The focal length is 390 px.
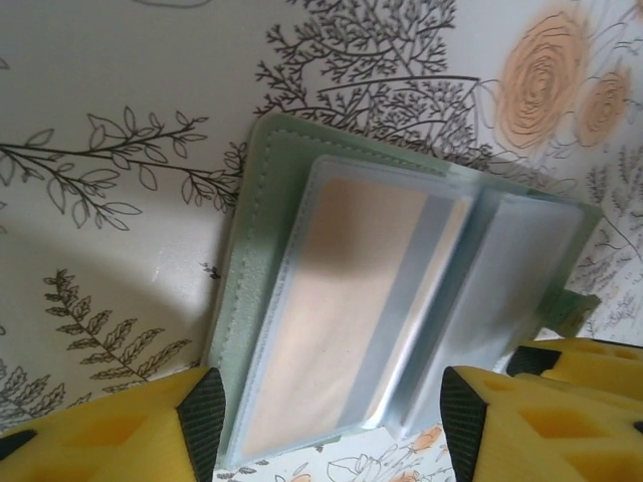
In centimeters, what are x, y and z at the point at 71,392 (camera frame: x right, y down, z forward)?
(-5.7, 3.4, 8.7)

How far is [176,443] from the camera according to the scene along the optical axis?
0.222 feet

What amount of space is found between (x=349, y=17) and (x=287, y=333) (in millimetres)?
76

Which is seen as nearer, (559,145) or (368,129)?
(368,129)

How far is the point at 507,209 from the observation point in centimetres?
11.8

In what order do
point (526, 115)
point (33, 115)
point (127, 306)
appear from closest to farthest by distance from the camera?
point (33, 115) → point (127, 306) → point (526, 115)

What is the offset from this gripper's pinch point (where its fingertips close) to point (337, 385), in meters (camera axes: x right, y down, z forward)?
(0.002, 0.011, 0.029)

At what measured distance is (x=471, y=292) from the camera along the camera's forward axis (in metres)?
0.128

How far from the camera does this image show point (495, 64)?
10.8 centimetres

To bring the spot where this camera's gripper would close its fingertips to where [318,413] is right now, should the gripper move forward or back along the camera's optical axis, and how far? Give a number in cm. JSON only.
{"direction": "forward", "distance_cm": 3.0}

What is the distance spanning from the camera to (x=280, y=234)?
0.092 m

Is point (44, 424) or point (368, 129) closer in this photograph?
point (44, 424)

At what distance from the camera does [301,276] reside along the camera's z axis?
0.316ft

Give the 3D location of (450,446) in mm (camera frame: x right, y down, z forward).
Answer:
(29, 47, 88)

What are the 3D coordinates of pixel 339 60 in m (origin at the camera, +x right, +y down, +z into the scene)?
(0.003, -0.039, 0.085)

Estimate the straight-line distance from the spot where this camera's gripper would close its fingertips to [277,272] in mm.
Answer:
30

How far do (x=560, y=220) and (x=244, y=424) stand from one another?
12.8 centimetres

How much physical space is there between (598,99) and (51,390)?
0.187 metres

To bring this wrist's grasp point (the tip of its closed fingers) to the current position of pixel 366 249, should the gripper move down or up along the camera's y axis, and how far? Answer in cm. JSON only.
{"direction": "up", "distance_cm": 3.2}

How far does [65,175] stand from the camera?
0.069 meters

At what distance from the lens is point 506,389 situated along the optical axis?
0.250 ft

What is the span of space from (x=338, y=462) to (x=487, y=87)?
0.147m

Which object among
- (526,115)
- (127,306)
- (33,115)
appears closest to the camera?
(33,115)

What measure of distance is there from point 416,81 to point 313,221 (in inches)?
1.72

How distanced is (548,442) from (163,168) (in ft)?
0.266

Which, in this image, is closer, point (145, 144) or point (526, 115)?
point (145, 144)

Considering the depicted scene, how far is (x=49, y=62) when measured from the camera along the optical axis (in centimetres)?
6.1
